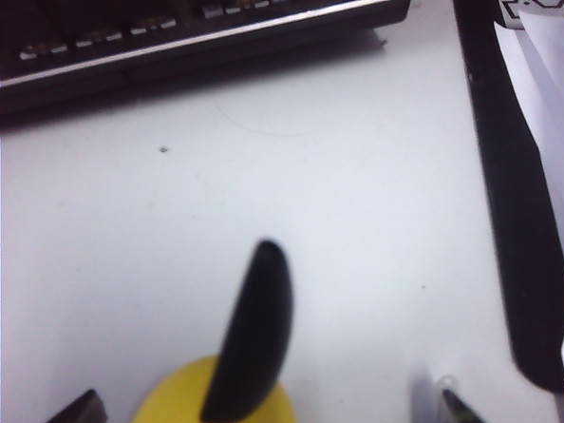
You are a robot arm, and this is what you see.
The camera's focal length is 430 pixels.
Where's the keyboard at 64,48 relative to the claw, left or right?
Left
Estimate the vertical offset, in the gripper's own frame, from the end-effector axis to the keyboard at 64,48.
5.7 centimetres up
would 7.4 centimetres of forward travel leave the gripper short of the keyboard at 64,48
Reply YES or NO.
YES
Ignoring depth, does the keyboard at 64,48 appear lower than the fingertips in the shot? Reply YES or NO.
NO
